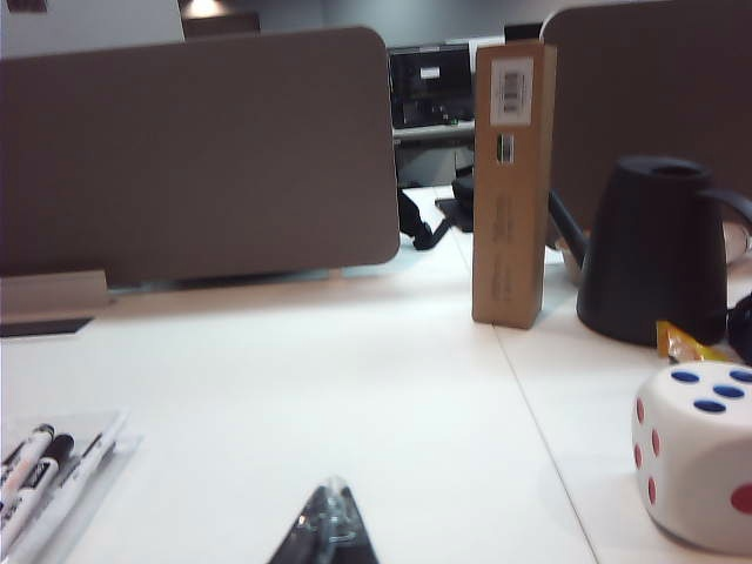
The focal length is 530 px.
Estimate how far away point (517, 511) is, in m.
0.339
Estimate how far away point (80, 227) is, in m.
0.758
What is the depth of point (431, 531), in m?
0.330
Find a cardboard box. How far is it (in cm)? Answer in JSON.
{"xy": [511, 181], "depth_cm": 54.8}
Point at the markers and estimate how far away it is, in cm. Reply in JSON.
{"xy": [29, 468], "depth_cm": 39.0}
